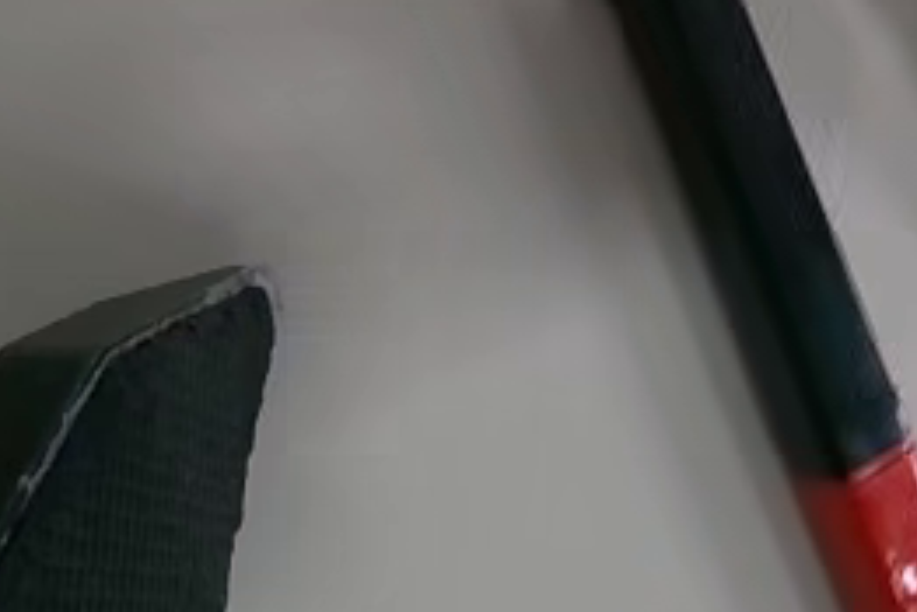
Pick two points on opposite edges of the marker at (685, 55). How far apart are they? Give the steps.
Physical size ≈ 1.2 cm
Endpoints: (637, 74), (755, 28)
Apparent size = sqrt((755 - 637)^2 + (74 - 28)^2) = 127 px
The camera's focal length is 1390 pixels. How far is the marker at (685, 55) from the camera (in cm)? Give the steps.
Depth = focal length * physical size / apparent size = 1390 * 1.2 / 127 = 13.1 cm
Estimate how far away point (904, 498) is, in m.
0.136
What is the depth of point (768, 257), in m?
0.132
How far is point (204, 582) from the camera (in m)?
0.087
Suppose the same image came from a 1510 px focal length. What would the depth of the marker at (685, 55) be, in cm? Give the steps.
Depth = focal length * physical size / apparent size = 1510 * 1.2 / 127 = 14.3 cm
